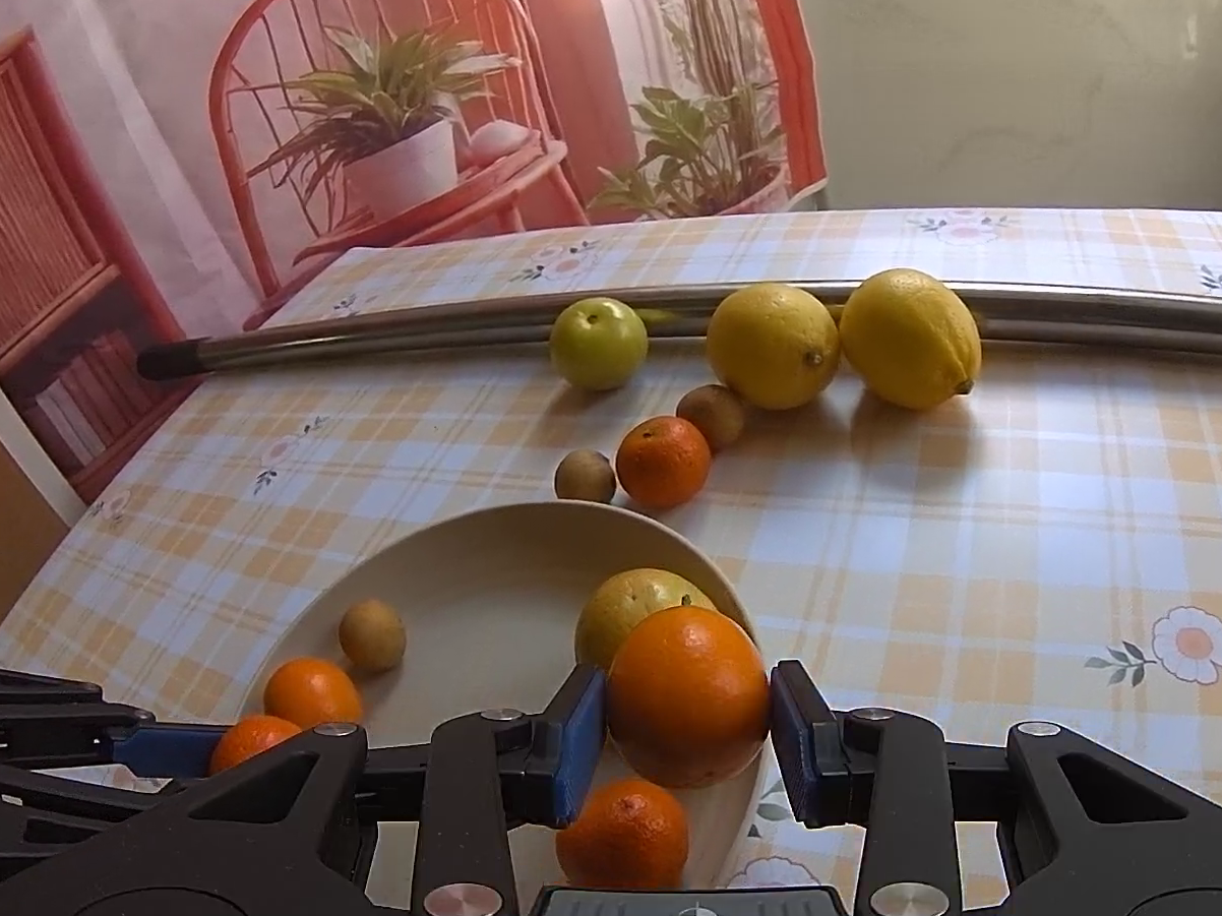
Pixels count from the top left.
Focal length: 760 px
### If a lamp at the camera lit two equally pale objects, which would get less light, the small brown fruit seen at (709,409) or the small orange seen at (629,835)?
the small brown fruit

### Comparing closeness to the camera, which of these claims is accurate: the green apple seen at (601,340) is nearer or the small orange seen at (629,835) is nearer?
the small orange is nearer

